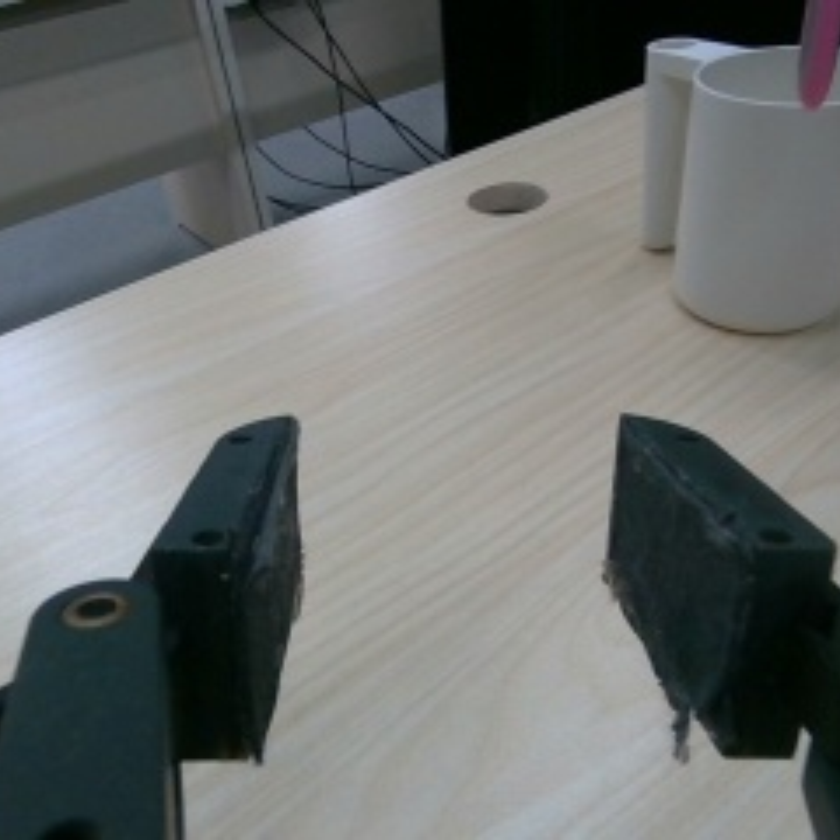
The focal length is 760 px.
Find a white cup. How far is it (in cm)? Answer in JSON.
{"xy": [764, 166], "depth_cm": 27.7}
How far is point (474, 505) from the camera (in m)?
0.268
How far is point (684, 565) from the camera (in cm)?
8.5
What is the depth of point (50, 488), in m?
0.303
